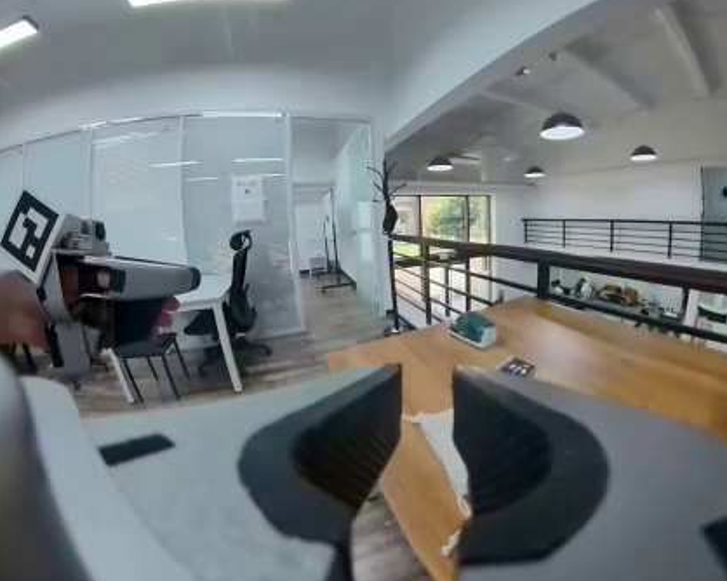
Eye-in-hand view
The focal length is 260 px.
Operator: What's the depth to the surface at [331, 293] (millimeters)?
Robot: Depth: 4439 mm.
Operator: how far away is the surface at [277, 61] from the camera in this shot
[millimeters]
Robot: I'd say 2152 mm.
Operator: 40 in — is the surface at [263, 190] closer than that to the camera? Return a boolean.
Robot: false
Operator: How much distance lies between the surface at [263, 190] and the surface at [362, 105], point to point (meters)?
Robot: My estimate is 1.432 m.
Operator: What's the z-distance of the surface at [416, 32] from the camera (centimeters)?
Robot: Approximately 170.7 cm.
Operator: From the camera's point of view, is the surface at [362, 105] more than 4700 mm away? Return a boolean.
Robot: false
